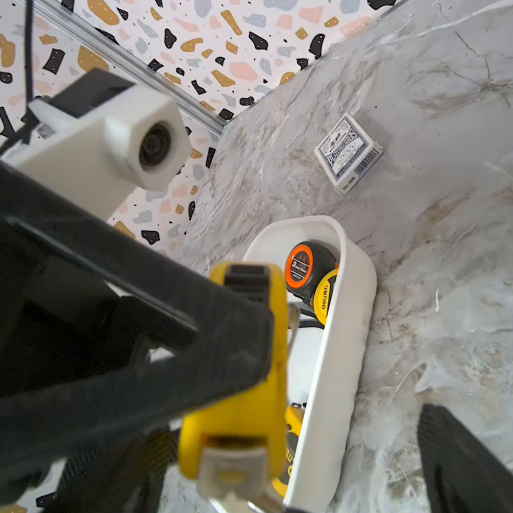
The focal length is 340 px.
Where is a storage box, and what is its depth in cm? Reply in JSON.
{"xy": [348, 150], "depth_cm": 41.3}
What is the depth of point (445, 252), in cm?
28.8
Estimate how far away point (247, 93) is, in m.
0.800
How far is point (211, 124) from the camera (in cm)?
89.8
